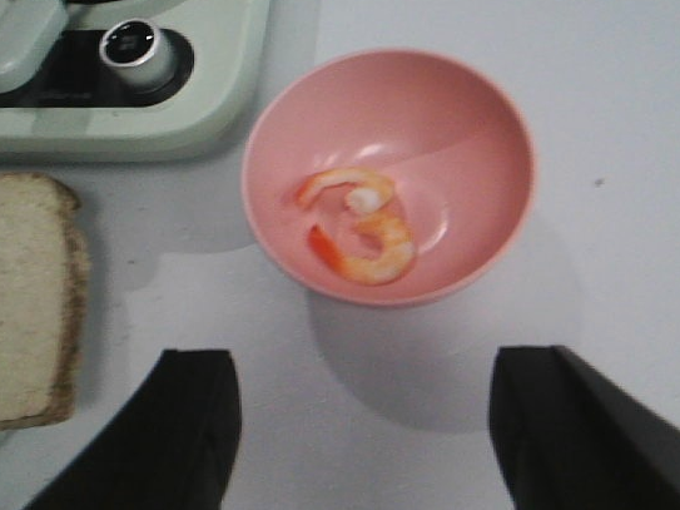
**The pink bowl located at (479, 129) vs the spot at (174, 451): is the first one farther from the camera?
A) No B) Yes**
B

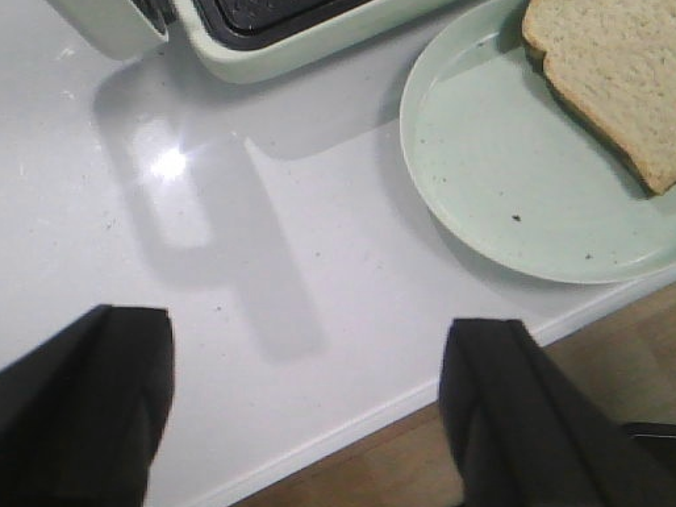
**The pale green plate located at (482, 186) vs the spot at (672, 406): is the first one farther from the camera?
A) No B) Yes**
A

